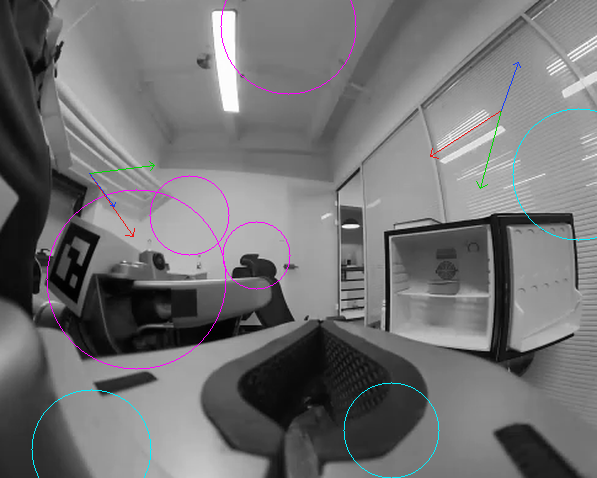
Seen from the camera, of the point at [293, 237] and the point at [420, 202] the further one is the point at [293, 237].
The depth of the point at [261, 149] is 9.5 feet.
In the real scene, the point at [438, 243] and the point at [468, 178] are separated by 2.0 feet, point to point.
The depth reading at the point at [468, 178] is 2.8 feet.
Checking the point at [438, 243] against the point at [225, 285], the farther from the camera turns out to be the point at [438, 243].
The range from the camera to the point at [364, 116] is 6.5 feet.
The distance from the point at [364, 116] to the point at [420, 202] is 4.8 feet.
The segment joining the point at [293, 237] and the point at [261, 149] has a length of 5.1 feet.
